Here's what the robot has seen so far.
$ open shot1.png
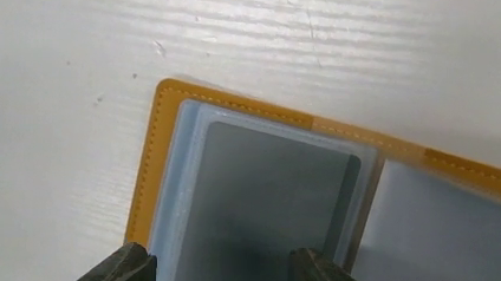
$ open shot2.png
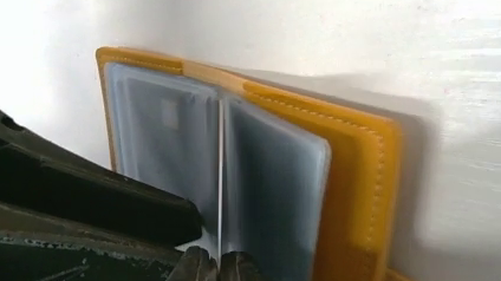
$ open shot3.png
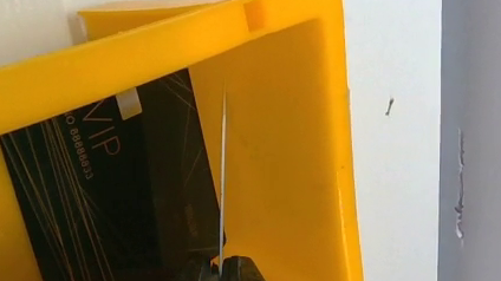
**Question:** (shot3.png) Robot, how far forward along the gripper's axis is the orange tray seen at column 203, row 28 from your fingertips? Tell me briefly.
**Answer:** Approximately 2.2 cm.

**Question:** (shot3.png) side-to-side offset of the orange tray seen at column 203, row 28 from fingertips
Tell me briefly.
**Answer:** It comes to 0.3 cm left.

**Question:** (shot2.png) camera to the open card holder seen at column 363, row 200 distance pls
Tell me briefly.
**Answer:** 13.6 cm or so.

